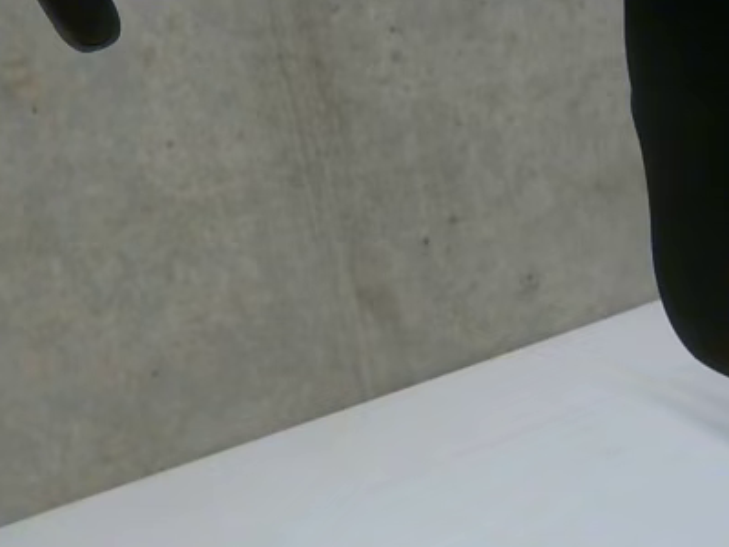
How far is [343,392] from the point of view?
784 millimetres

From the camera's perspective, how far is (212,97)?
69.0 cm

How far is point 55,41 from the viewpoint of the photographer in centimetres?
64.2

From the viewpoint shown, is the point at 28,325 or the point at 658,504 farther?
the point at 28,325

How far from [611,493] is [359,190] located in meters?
0.379

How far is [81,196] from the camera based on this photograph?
0.673m

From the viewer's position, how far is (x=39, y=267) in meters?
0.675

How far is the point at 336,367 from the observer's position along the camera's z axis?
777 millimetres

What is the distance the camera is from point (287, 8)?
69.4cm

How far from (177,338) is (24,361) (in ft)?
0.465

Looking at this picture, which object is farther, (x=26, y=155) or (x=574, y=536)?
(x=26, y=155)

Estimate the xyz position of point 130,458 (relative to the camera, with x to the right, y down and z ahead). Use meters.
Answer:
(-0.234, 0.184, 0.733)

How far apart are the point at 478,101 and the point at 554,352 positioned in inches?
11.38

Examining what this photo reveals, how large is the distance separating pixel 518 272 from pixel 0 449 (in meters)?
0.562

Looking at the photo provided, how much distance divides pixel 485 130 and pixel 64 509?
0.577m

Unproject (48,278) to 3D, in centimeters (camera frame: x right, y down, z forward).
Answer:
(-29.8, 0.4, 68.0)

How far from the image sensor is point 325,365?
0.773m

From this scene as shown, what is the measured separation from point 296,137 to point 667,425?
433 mm

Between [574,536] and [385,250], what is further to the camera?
[385,250]

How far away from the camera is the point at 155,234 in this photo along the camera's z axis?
2.294 feet

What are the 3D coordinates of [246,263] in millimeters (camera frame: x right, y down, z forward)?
(-119, -11, 730)
